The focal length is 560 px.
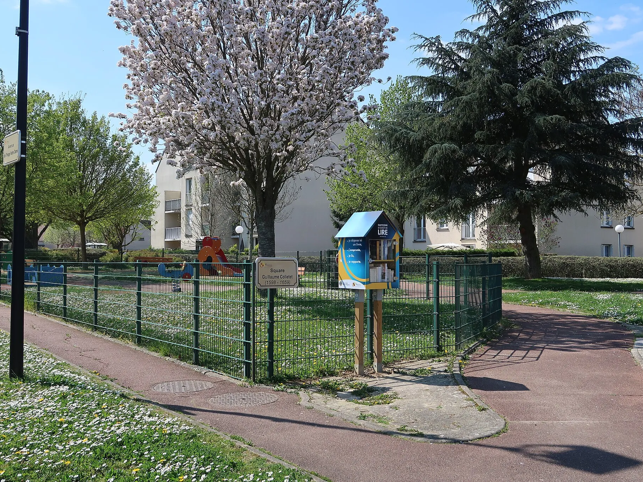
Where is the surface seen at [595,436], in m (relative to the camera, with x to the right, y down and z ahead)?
(2.71, 1.93, 5.52)

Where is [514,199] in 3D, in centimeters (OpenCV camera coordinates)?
(784, -168, 2261)

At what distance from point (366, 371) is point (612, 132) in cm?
1979

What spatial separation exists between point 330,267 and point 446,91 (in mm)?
18618

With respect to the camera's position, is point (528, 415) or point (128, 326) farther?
point (128, 326)

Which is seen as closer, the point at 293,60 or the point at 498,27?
the point at 293,60

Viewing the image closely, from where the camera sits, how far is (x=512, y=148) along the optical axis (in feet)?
73.4

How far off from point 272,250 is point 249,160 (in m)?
2.77

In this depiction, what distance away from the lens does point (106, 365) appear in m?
8.75

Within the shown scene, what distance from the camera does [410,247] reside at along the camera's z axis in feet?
131

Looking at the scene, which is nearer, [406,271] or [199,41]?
[406,271]

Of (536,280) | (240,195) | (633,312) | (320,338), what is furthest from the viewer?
(240,195)

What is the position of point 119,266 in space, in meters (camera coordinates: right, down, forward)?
(-4.10, 0.52, 11.26)

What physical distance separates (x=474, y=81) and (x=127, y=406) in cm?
2124

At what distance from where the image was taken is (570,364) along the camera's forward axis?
9078 millimetres

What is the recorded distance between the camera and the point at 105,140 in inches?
1466

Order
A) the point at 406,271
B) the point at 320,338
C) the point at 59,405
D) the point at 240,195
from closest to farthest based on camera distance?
the point at 59,405, the point at 320,338, the point at 406,271, the point at 240,195

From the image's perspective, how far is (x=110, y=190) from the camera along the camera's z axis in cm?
3655

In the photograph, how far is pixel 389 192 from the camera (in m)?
25.7

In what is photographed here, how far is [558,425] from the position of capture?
5.88 metres

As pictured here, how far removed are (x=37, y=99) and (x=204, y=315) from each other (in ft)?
106

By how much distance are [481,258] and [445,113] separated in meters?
6.65

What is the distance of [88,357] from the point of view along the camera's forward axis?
30.7 feet
